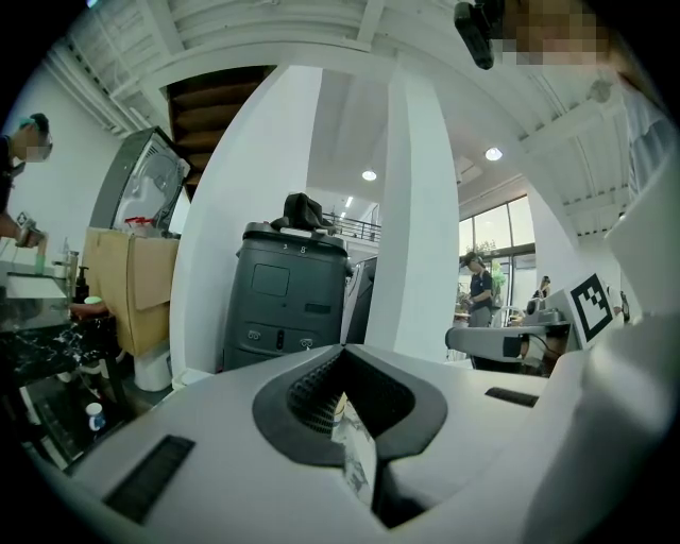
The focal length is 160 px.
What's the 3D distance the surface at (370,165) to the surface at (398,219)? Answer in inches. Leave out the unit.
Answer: 242.1
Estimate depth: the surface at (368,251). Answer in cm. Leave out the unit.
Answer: 650.9
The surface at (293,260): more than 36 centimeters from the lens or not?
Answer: Yes.
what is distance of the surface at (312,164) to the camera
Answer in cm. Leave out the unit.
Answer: 531.6
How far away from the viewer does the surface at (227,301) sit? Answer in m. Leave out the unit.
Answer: 0.873
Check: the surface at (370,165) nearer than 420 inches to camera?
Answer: Yes.
